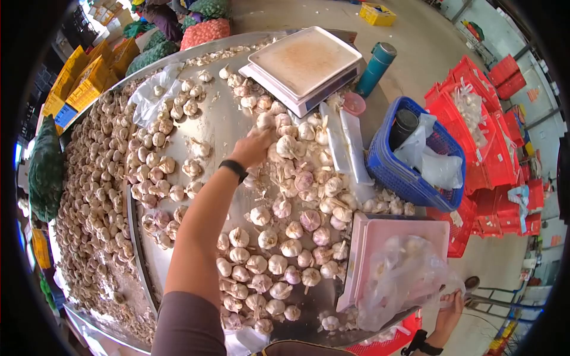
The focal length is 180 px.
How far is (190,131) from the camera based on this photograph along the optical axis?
52.7 centimetres

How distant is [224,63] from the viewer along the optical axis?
60.8cm

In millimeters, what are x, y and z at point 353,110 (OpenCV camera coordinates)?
(213, -249, 608)

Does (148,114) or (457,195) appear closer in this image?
(457,195)

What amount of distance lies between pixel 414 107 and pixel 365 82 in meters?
0.217

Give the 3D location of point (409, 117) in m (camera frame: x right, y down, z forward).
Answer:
(0.296, -0.160, 0.386)

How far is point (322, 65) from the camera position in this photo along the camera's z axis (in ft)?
1.621

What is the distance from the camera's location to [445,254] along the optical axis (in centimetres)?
38.9

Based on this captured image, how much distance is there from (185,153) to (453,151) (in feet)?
2.970

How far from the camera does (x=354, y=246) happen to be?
0.438 meters

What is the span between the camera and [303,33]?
1.702 feet

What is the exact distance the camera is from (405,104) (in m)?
0.439

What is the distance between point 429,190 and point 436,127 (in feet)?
0.775

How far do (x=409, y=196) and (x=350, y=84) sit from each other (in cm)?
47.8

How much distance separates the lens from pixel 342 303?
42.3 centimetres

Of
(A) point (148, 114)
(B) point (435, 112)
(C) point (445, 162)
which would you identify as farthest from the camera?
(B) point (435, 112)

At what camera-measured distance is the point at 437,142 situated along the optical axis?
0.473 metres

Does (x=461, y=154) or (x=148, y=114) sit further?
(x=148, y=114)

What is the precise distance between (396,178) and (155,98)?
0.913 m

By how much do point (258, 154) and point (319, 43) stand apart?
0.465 m

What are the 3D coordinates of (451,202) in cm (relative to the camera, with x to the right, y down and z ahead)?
(48.2, 7.2, 40.5)

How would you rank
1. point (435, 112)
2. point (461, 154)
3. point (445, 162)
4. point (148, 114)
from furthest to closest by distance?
point (435, 112), point (148, 114), point (461, 154), point (445, 162)
